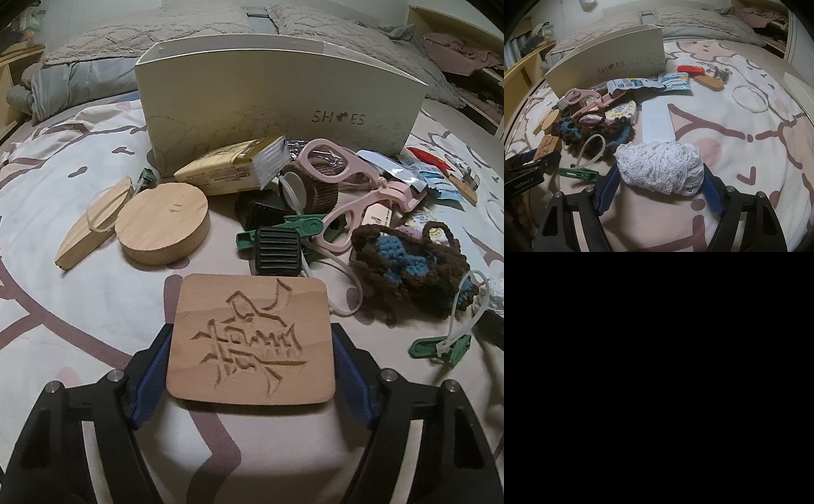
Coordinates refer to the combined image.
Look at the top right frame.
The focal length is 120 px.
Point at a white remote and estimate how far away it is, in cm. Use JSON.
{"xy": [657, 122], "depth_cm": 15.3}
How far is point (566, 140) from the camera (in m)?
0.121
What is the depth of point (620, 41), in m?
0.173
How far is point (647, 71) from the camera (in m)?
0.247
